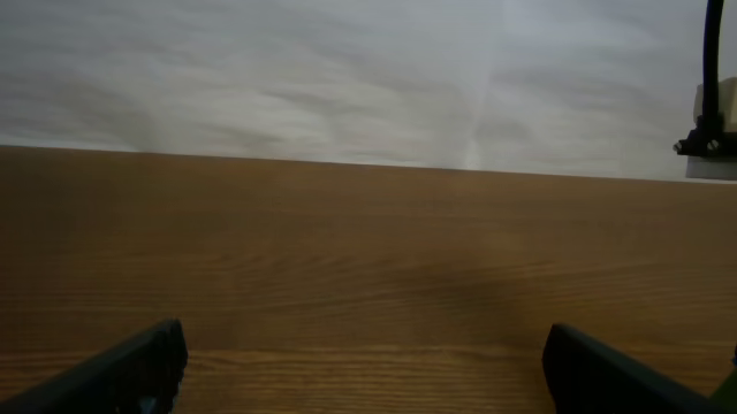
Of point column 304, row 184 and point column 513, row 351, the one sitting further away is point column 304, row 184.
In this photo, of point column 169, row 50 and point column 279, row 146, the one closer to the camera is point column 169, row 50.
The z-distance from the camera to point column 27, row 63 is 0.512 metres.
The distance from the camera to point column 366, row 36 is 0.541 metres.
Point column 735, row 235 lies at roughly 0.552 metres from the camera.
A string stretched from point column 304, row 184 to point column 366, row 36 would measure 0.235 metres.
